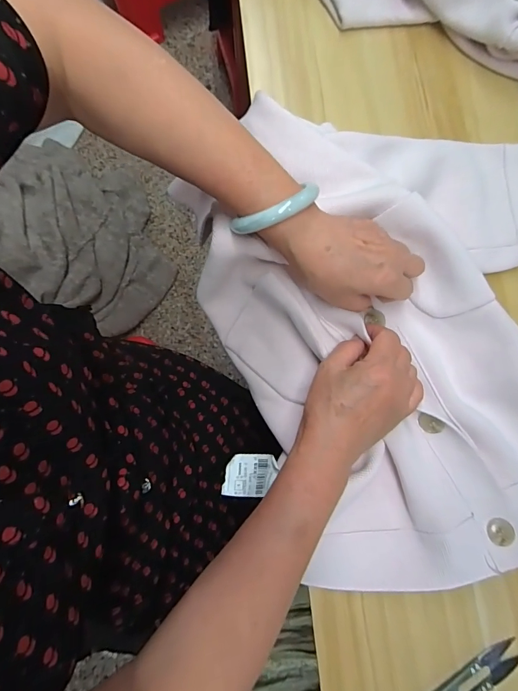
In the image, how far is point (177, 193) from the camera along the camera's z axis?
365 millimetres

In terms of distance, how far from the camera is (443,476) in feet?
1.032

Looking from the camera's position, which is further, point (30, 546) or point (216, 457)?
point (216, 457)

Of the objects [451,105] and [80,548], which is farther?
[451,105]

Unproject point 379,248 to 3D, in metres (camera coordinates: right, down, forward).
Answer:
(0.094, -0.076, 0.277)

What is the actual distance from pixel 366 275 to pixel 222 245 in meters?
0.112

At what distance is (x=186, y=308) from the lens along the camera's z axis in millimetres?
1126

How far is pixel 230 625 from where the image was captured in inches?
9.77

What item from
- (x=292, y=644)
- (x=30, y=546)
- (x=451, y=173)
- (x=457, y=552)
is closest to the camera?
(x=30, y=546)

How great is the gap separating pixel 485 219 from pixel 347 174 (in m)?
0.158

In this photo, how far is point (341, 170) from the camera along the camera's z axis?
305 millimetres

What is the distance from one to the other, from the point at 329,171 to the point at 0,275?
0.248 metres

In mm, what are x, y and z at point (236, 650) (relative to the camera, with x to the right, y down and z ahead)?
(-11, 180, 242)

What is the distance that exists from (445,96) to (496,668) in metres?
0.551

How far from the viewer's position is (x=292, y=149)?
305 millimetres

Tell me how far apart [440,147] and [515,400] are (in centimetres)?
25.1

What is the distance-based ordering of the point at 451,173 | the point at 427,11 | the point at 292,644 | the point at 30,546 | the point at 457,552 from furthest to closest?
1. the point at 292,644
2. the point at 427,11
3. the point at 451,173
4. the point at 457,552
5. the point at 30,546

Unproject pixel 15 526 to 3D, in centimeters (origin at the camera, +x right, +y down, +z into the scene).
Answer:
(-12.5, 9.2, 21.5)

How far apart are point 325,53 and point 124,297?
0.844 metres

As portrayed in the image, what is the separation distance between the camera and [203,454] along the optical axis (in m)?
0.478

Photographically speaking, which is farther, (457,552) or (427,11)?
(427,11)

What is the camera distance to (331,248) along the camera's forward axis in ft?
0.875

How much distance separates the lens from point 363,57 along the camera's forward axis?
15.82 inches
